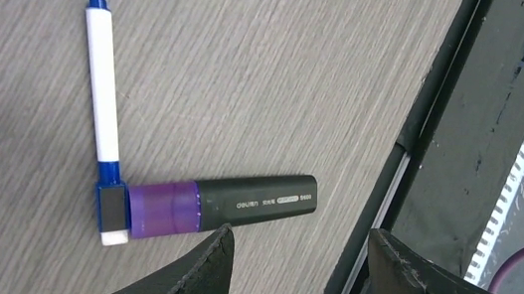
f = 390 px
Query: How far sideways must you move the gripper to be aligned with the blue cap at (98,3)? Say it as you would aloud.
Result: Left eighty-nine millimetres.
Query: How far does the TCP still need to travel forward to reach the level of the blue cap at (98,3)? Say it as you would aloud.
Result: Eighty-eight millimetres.
